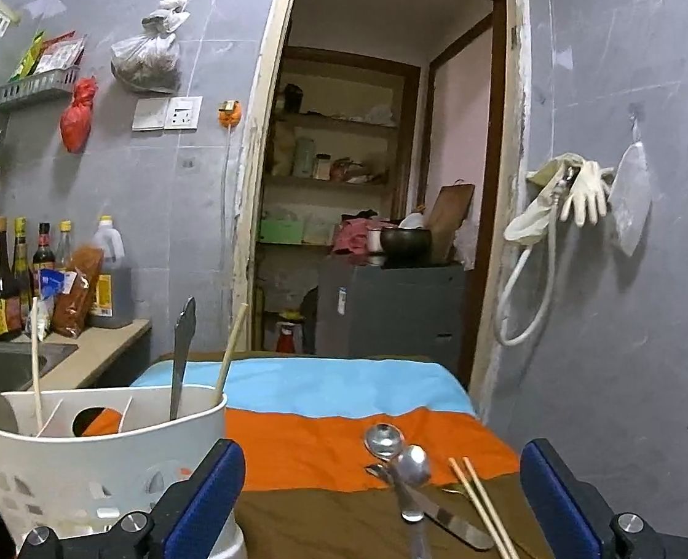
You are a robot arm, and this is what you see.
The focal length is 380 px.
**Question:** is the white caddy @ (x=93, y=467) nearer to camera compared to the knife @ (x=181, y=351)
**Answer:** Yes

**Question:** Identify the one closer to the camera: pixel (x=281, y=301) or pixel (x=544, y=61). Answer in a sentence.
**Answer:** That's pixel (x=544, y=61).

**Question:** Tell me: pixel (x=216, y=48) or pixel (x=391, y=483), which is nearer the camera? Tell me briefly.
**Answer:** Going with pixel (x=391, y=483).

**Question:** Going by depth from the camera, is pixel (x=584, y=438) the nearer one relative to pixel (x=420, y=428)?
**Answer:** No

**Question:** How far does the knife @ (x=181, y=351) sit from pixel (x=391, y=483)? Tell me briefly.
**Answer:** Close to 233mm.

**Question:** Depth estimate for pixel (x=682, y=443), please. Tell me briefly.
**Answer:** 465mm, roughly.

**Question:** how far is it the white caddy @ (x=93, y=467) to pixel (x=216, y=48)
Tell me briefly.
**Answer:** Around 964mm.

